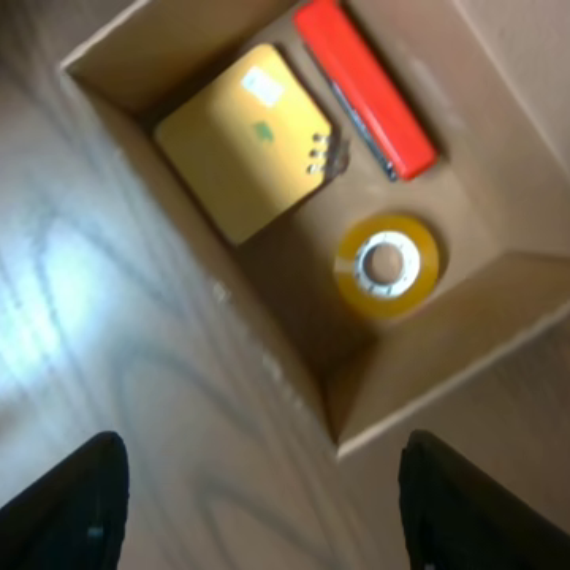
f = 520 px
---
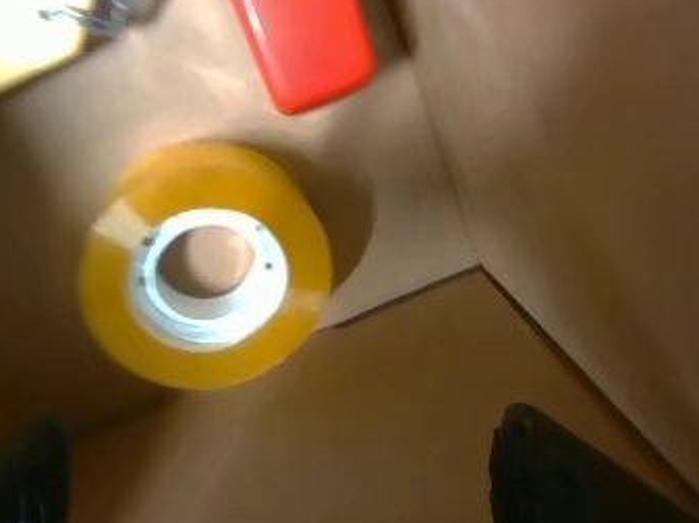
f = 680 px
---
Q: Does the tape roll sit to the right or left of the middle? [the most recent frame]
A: left
